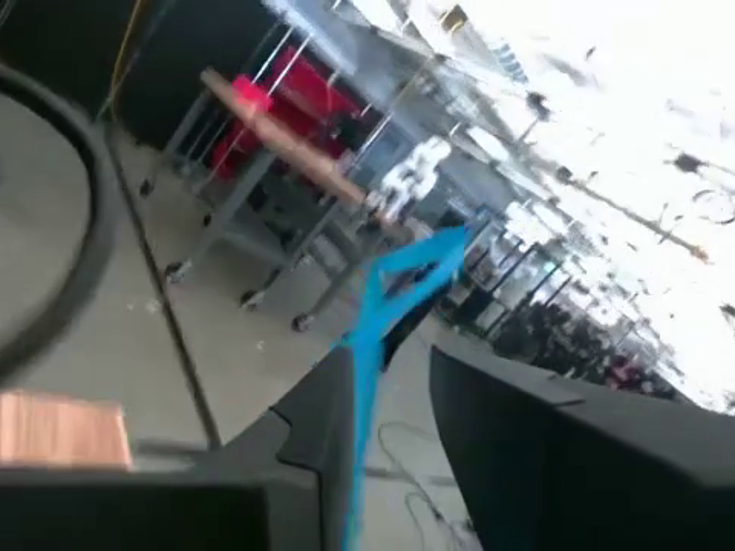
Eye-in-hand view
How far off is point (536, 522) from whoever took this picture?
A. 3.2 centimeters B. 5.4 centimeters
B
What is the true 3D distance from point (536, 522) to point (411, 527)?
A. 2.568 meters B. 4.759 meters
A
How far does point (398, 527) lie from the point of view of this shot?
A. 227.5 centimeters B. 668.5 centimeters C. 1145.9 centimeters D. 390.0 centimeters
A
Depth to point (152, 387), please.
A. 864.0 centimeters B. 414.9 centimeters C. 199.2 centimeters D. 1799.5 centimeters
C
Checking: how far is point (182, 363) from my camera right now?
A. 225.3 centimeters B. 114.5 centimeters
A
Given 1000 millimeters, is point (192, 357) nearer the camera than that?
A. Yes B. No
B
